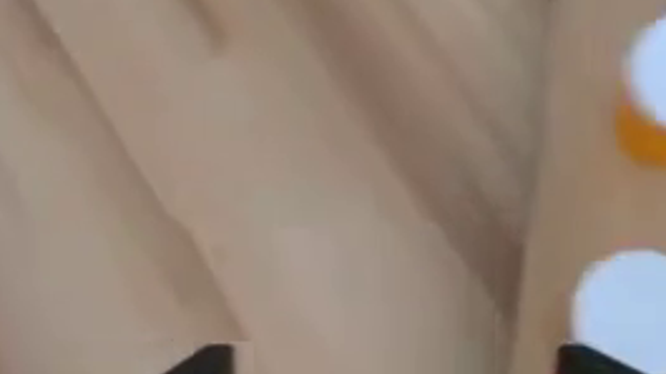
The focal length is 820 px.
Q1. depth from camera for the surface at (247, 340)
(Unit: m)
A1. 0.405

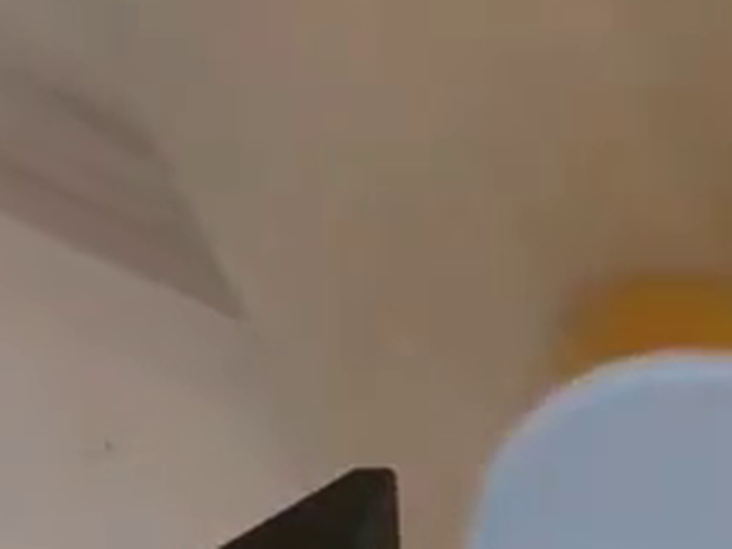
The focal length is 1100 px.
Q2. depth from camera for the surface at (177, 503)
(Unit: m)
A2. 0.240

